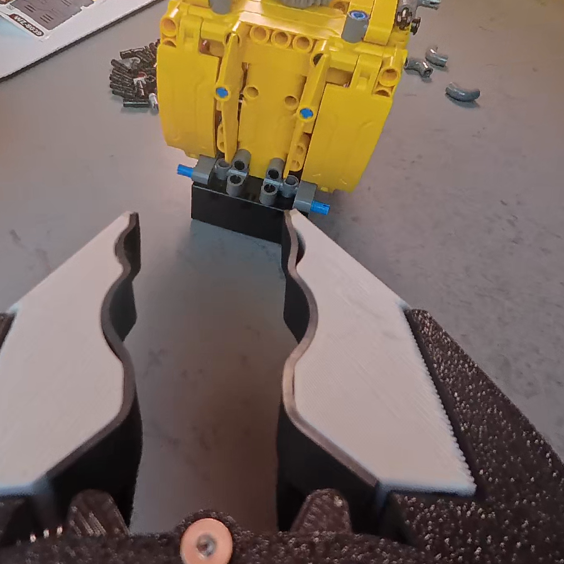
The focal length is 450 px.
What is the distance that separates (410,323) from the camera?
0.096 metres

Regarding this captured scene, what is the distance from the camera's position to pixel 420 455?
71 millimetres

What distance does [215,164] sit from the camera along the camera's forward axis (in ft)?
0.673

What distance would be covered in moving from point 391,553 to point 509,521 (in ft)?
0.064

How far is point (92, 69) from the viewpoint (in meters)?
0.281

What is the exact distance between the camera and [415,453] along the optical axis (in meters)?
0.072

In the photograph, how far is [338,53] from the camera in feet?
0.507

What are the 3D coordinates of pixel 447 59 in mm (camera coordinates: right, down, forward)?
(120, -168, 351)

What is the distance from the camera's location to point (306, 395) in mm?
78

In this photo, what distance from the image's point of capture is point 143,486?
15.8 cm

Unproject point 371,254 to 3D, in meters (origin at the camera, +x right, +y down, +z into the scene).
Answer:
(0.042, -0.015, 0.235)

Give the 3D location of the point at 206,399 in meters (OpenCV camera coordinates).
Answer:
(-0.032, 0.047, 0.179)

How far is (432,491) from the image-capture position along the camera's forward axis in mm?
67
